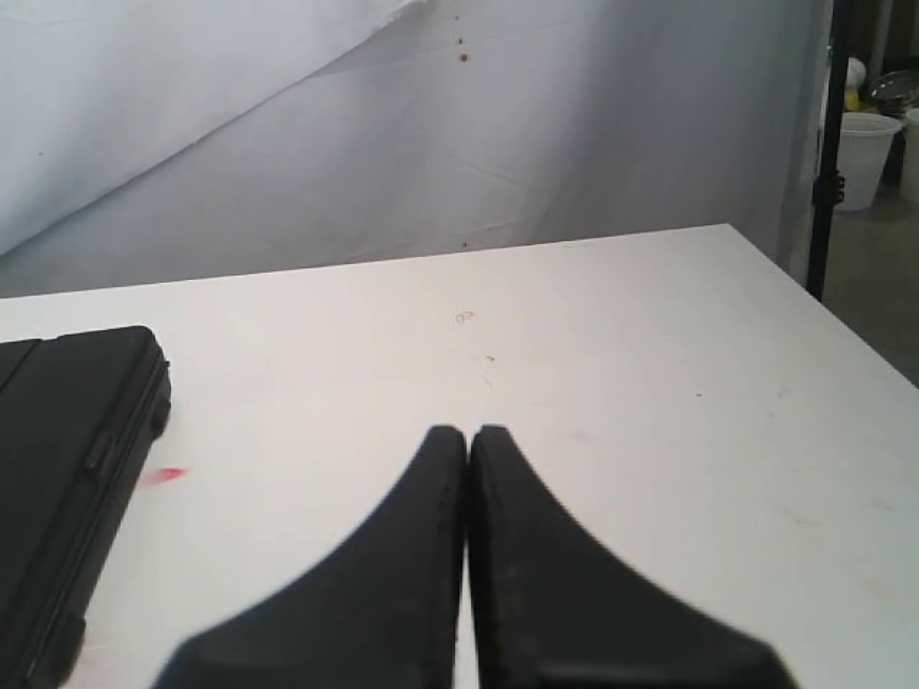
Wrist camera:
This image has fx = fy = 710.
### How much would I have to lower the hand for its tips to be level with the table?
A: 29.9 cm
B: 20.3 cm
B

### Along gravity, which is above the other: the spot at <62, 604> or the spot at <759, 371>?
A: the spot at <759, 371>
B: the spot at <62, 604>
B

